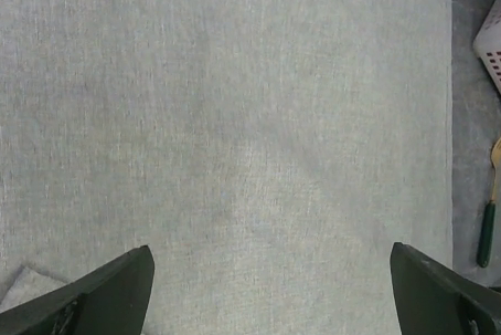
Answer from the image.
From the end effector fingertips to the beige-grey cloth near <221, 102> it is 21.0 cm.
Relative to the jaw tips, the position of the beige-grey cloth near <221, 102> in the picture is higher.
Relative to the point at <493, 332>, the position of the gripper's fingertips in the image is higher.
